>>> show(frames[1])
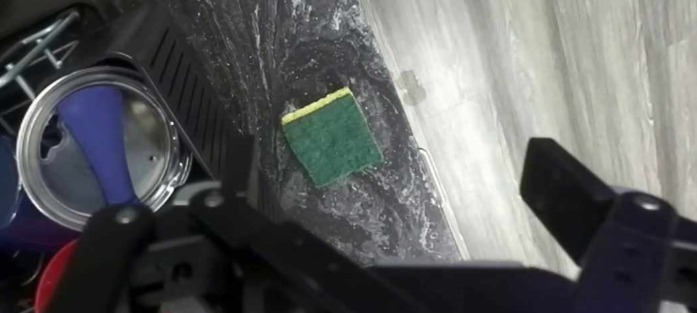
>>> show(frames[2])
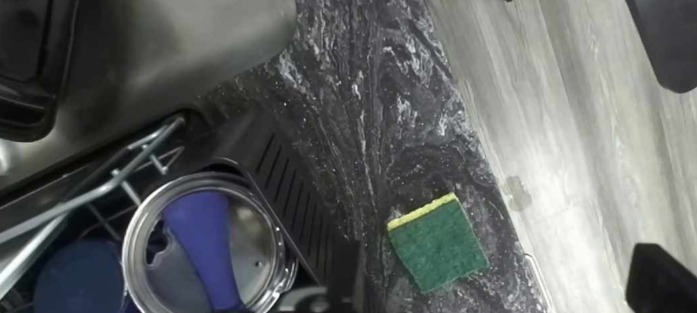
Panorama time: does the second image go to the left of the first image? Yes.
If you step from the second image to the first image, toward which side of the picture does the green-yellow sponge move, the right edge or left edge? Left edge.
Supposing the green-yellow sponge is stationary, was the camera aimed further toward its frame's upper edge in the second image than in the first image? Yes.
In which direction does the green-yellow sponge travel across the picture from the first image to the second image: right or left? Right.
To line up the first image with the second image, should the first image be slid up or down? Down.
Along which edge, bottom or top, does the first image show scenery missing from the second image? Bottom.
